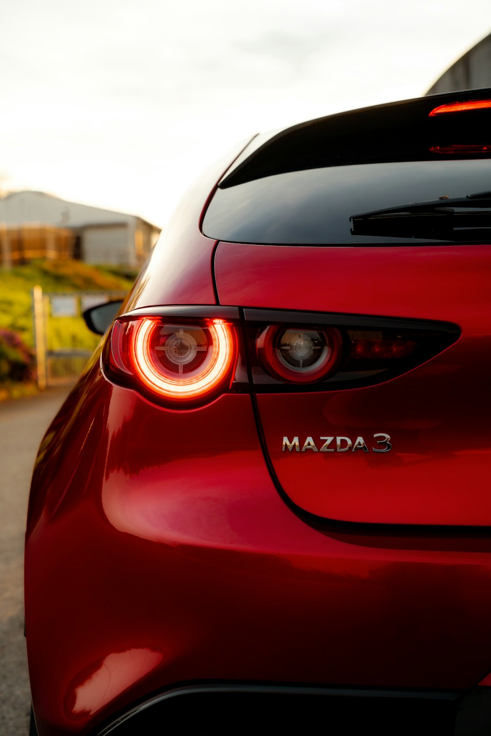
the tail light ring near x=304, y=334 measured length: 0.13 metres.
the chrome mazda3 badge vs the tail light housing near x=259, y=353 bigger: The tail light housing.
